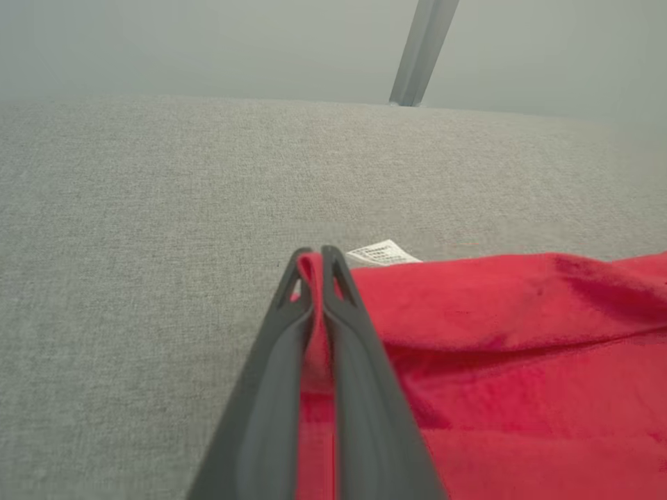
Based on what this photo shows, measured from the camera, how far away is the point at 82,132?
0.243 metres

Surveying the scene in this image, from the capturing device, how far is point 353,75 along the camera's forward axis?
2.028 feet

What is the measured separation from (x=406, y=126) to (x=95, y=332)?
30.7 centimetres

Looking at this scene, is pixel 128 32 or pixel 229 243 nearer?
pixel 229 243

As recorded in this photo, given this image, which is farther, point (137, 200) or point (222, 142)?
point (222, 142)

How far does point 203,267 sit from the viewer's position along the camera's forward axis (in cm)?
17.6

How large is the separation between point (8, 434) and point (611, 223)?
0.377m

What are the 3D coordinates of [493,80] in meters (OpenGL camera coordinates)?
(0.323, 0.344, -0.690)

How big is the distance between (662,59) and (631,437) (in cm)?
93.9

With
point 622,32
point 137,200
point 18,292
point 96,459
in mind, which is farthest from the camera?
point 622,32

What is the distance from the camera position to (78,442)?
0.118 m

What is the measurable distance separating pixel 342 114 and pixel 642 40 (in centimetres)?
75.9

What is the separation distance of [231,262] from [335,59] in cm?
53.8

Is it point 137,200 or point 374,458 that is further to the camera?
point 137,200

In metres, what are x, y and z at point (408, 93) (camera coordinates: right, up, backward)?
(0.149, 0.312, -0.672)

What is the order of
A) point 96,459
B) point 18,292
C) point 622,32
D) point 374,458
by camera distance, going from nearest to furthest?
point 374,458
point 96,459
point 18,292
point 622,32

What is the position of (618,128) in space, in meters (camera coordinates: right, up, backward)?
(0.362, 0.154, -0.442)

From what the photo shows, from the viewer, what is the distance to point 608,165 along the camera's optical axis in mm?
341

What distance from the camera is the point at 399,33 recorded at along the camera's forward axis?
1.918ft

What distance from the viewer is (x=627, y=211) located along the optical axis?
0.933 feet

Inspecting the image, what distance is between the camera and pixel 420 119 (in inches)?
14.03

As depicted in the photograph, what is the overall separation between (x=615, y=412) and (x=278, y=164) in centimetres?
23.6

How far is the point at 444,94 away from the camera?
692 mm
